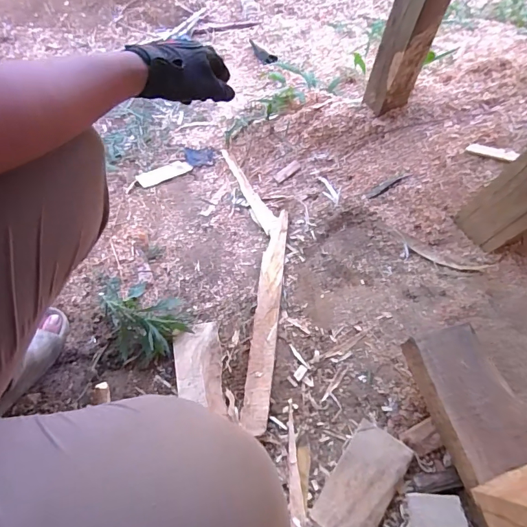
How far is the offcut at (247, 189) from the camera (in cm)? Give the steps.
Edge pixels: (220, 151), (275, 226)
Real size ≈ 25.4 cm
Apparent size = √((275 - 220)² + (226 - 151)²) = 93 px
Focal length ≈ 410 px
Distance from the camera = focal length × real size / apparent size = 410 × 25.4 / 93 = 112.0 cm
